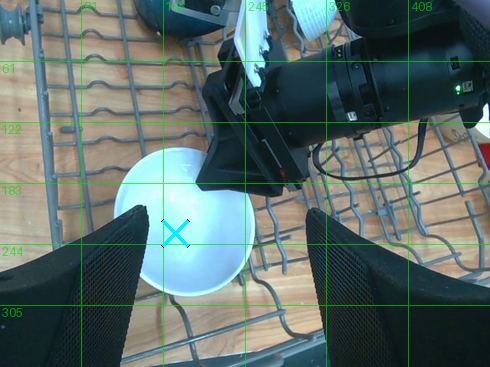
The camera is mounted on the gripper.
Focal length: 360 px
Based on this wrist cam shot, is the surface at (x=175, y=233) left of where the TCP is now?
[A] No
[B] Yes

[B]

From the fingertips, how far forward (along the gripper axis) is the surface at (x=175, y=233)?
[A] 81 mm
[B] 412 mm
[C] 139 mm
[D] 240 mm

[A]

